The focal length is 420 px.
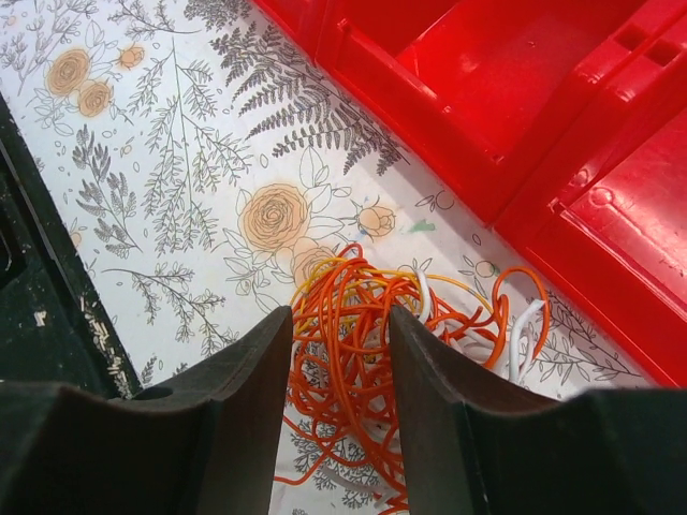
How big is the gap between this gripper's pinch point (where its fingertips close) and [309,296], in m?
0.059

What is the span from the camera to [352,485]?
0.614 ft

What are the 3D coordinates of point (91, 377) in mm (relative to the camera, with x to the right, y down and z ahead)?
(-148, 68, 246)

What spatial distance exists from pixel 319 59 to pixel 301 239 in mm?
91

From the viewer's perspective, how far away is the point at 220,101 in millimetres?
261

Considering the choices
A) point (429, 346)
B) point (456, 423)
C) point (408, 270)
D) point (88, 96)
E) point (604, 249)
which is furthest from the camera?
point (88, 96)

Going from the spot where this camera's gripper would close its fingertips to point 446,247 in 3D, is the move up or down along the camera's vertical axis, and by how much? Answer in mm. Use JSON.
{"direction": "up", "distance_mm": 26}

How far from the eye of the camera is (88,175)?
0.276 m

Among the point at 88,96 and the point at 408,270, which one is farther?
the point at 88,96

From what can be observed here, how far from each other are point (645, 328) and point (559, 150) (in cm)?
6.6

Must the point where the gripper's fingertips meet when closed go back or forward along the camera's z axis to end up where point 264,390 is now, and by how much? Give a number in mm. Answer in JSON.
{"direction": "back", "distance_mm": 50}

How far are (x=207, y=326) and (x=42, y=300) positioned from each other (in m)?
0.129

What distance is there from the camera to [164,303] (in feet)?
0.775

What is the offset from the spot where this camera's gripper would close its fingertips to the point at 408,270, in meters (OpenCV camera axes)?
(0.032, -0.015, 0.054)

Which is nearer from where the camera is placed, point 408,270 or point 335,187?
point 408,270

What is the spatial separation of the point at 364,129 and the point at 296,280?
90mm

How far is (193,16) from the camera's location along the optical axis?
0.937ft

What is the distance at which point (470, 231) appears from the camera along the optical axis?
20.0 centimetres

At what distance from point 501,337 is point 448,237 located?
0.053 metres

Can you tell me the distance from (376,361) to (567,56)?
17.4 centimetres

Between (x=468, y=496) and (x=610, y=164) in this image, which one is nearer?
(x=468, y=496)

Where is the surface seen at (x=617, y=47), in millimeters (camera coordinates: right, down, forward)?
(81, -63, 123)

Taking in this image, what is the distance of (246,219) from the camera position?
0.235 m

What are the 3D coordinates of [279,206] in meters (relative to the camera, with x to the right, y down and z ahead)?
(-0.035, -0.031, 0.231)

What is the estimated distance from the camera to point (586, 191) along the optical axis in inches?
7.35

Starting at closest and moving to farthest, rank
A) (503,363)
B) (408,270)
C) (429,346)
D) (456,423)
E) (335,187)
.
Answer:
(456,423)
(429,346)
(503,363)
(408,270)
(335,187)

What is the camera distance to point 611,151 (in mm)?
160
